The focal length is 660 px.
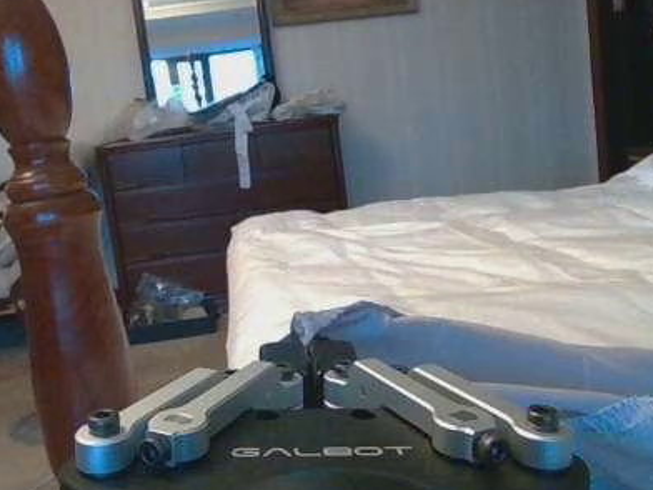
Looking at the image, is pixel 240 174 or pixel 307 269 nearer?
pixel 307 269

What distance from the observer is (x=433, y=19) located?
11.969 ft

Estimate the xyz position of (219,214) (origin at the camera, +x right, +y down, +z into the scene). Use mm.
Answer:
(-521, -151, 3150)

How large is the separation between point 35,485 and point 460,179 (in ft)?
9.170

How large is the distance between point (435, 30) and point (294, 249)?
2.719 metres

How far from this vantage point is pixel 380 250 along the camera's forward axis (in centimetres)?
122.8

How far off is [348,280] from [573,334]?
38.1cm

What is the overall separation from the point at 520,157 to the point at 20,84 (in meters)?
3.616

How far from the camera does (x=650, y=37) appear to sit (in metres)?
3.644

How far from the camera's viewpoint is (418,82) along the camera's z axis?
12.121ft

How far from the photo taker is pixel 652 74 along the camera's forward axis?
3668mm

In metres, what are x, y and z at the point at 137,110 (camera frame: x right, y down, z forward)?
(-0.906, -0.644, 3.050)

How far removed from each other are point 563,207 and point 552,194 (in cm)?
26.7

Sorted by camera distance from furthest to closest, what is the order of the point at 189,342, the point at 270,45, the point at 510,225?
the point at 270,45 > the point at 189,342 > the point at 510,225

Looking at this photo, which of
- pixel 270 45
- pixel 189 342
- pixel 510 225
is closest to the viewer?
pixel 510 225

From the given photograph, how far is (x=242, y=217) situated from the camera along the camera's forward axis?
3.162 m

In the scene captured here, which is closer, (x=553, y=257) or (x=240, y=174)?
(x=553, y=257)

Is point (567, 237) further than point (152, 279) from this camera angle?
No

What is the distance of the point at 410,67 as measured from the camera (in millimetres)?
3672

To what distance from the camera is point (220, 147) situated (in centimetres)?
309.2

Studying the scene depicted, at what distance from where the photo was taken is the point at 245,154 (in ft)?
10.021

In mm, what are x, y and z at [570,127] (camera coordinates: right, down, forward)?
(1407, -685, 3889)

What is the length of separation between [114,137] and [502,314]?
2762 mm
